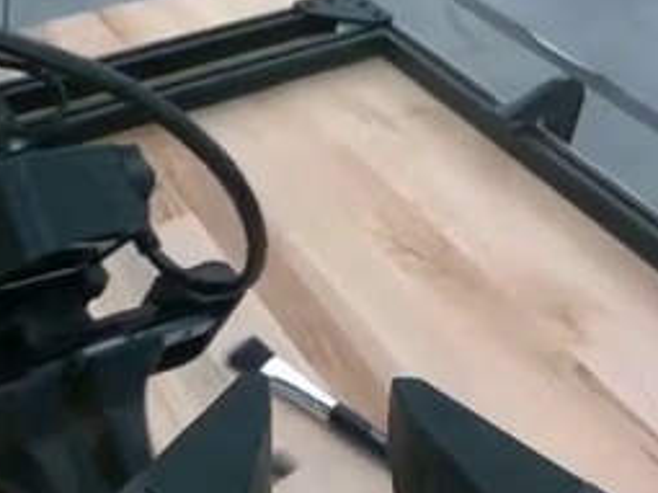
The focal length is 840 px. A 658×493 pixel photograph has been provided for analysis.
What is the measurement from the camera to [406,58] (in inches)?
25.91

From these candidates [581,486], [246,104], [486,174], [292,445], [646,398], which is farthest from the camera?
[246,104]

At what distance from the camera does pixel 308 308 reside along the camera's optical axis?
1.539 feet

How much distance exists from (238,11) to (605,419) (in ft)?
1.473

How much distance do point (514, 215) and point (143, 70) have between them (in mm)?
288

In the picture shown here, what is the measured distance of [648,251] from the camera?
0.521 meters

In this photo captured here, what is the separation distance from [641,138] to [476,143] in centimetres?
180.8

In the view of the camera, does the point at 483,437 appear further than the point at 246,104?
No

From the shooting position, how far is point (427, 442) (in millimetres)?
89

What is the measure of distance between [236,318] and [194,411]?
0.214ft

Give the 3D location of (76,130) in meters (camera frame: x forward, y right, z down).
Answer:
(0.565, -0.174, -0.080)

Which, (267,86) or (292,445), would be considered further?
(267,86)

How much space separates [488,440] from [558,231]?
0.468m

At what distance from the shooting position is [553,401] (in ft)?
1.432

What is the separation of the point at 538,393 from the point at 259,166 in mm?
235

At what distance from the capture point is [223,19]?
0.692 meters

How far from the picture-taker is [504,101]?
605mm

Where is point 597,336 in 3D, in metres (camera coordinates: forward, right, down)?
(0.473, 0.146, 0.050)

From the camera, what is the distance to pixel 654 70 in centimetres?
245.7

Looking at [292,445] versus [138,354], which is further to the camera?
[292,445]

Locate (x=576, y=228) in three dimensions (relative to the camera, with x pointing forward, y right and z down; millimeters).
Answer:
(540, 153, -11)

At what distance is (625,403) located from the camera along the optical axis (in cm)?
43.9

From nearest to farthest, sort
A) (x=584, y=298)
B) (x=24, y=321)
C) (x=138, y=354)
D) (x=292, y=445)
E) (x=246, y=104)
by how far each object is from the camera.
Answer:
(x=24, y=321)
(x=138, y=354)
(x=292, y=445)
(x=584, y=298)
(x=246, y=104)
